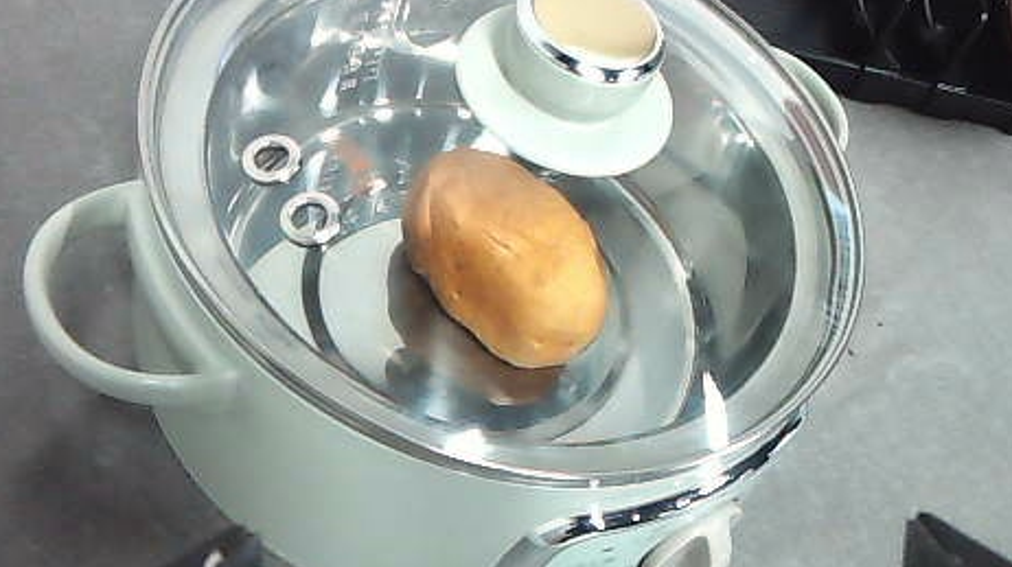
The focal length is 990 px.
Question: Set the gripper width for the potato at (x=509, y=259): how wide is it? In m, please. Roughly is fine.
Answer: Best guess: 0.06 m.

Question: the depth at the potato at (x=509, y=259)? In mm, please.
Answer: Maybe 358 mm.

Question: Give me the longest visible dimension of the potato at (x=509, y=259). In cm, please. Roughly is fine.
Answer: Looks like 9 cm.

